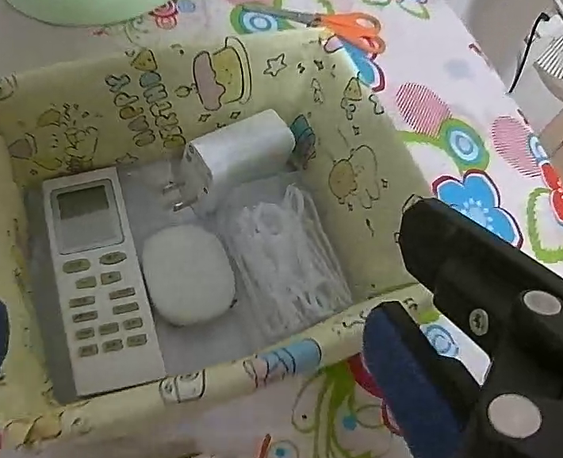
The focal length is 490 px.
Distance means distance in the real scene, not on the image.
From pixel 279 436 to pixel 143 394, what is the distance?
0.122 meters

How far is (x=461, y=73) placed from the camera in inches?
16.41

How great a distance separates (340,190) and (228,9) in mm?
210

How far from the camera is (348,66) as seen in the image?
0.792 feet

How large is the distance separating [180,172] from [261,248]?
0.063 meters

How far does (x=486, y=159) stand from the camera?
376 millimetres

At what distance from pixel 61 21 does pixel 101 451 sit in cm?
31.1

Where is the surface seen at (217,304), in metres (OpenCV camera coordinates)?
(-0.032, 0.039, 0.250)

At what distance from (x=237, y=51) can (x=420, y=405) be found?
0.643ft

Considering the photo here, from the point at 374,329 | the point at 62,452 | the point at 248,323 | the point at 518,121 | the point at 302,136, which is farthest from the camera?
the point at 518,121

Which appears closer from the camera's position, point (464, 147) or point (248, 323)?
point (248, 323)

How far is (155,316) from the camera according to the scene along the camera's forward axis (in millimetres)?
246

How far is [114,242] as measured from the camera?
0.786 feet

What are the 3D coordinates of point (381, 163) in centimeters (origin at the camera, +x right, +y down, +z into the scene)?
(4.9, -3.1, 23.4)

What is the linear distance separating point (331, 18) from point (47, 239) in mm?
305

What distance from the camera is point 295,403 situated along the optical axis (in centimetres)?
25.7

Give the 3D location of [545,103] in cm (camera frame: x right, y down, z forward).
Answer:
(79.7, -33.2, 125.9)

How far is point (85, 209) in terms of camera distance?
24.5cm

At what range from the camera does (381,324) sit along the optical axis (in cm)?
10.7

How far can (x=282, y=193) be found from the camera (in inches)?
10.88

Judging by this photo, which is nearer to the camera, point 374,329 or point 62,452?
point 374,329

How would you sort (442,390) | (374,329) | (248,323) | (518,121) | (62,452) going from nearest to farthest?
1. (442,390)
2. (374,329)
3. (62,452)
4. (248,323)
5. (518,121)

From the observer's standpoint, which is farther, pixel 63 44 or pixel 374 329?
pixel 63 44
